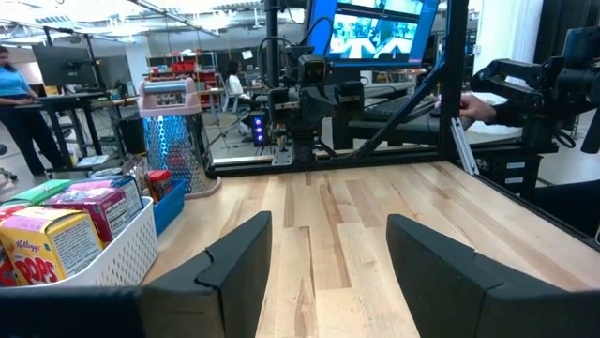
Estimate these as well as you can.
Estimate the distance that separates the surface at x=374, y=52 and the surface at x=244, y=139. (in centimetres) 238.6
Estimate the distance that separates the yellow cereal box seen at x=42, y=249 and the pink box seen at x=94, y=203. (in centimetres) 5.9
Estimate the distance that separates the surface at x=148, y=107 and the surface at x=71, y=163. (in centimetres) 307.7
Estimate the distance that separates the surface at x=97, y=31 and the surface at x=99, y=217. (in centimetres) 412.8
